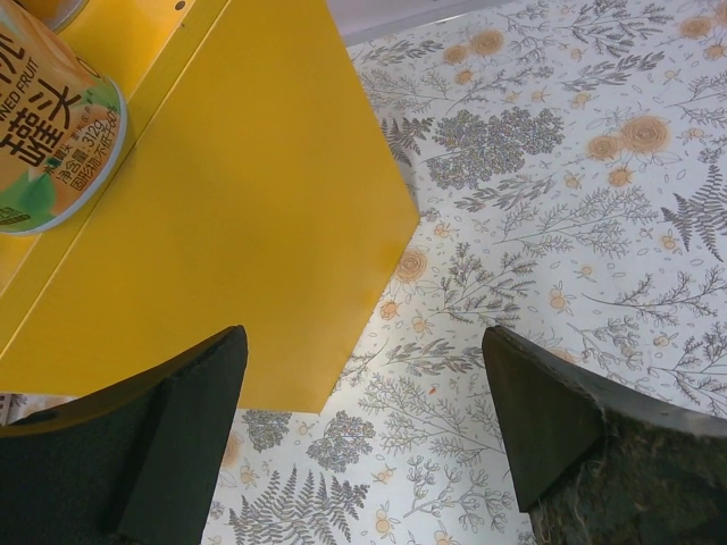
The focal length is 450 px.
What's the distance to the point at (618,257) from the camera position? Answer in meters. Round it. Digits only. 0.43
Which is at less depth: the point at (30,411) or the point at (482,185)? point at (482,185)
Estimate depth: the floral worktop near (545,228). Answer in meters. Round it. Digits only. 0.46
depth from camera for the point at (170,67)
Answer in meters. Round it. Digits only. 0.18
Let me know the depth of the point at (262,25). Answer in meters. Round it. Digits only. 0.21
Which object has the greater depth, the point at (427,110) or the point at (50,236)? point at (427,110)
